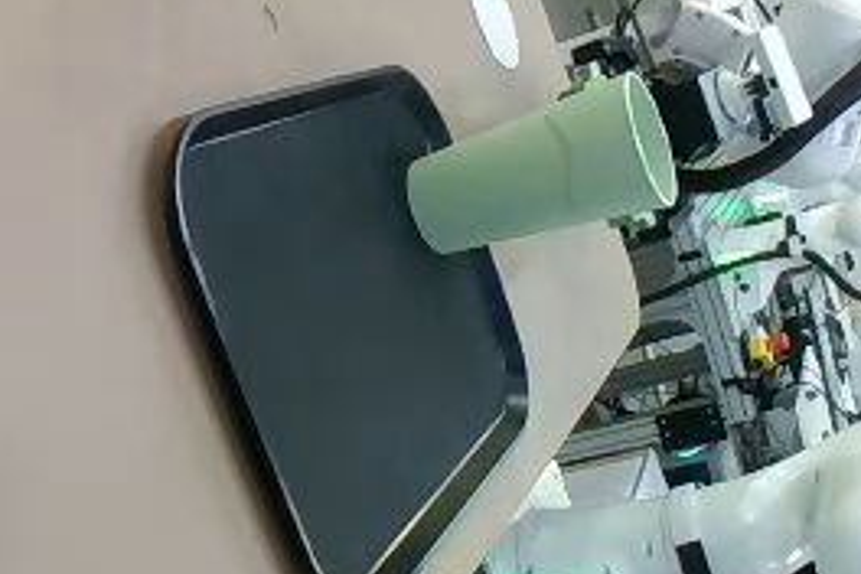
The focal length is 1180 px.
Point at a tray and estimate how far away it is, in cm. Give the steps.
Location: (366, 350)
Edges: (277, 97), (435, 539)
Size in pixels = √((435 - 277)² + (539 - 97)²) = 469 px
Actual size ≈ 26.0 cm
Depth = focal length × actual size / size in pixels = 1180 × 26.0 / 469 = 65.4 cm
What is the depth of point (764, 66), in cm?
84.3
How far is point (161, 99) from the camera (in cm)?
54.1
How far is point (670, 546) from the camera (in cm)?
106.4
